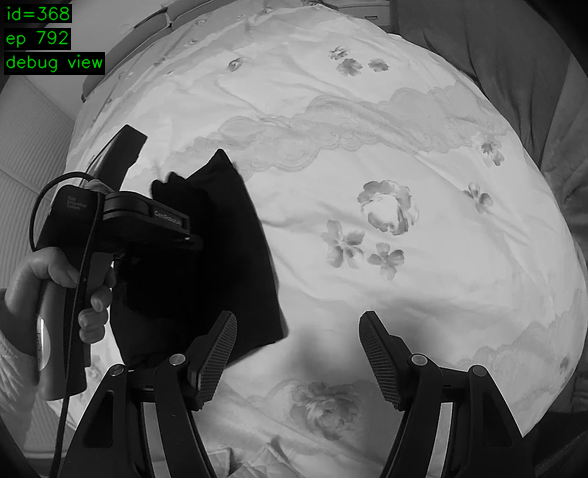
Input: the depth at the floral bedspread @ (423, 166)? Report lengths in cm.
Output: about 24.0 cm
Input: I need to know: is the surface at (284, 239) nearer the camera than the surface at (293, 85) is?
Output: yes
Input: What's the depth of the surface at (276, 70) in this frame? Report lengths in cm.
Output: about 33.5 cm
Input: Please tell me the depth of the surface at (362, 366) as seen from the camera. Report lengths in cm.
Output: about 20.9 cm
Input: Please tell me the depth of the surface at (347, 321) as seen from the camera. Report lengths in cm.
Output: about 22.7 cm
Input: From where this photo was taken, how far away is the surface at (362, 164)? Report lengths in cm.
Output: about 26.1 cm
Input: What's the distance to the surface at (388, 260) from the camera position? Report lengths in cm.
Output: about 22.9 cm
